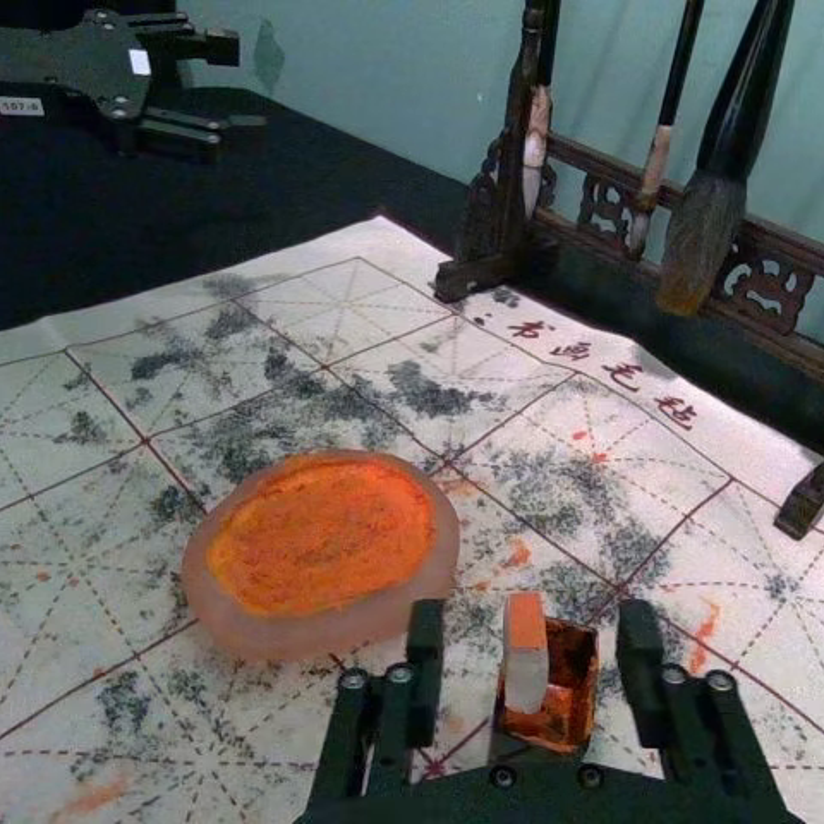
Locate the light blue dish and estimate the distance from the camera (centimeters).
This image doesn't seem to have a light blue dish in it.

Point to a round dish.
(263, 641)

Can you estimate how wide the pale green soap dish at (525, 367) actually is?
I don't see any pale green soap dish in this image.

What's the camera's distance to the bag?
The camera can't see the bag from here.

